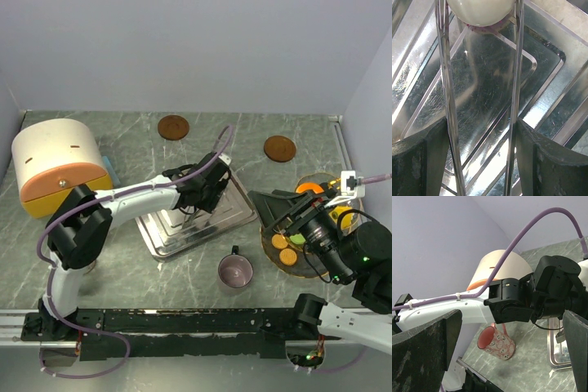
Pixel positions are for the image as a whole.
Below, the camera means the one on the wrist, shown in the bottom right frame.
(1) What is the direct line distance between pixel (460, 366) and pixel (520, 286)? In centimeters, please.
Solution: 37.7 cm.
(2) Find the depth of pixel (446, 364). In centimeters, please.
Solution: 12.7 cm.
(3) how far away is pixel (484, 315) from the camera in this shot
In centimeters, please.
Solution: 33.0 cm.
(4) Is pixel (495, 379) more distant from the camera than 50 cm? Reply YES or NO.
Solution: YES.
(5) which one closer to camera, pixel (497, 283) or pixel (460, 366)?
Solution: Pixel (497, 283).
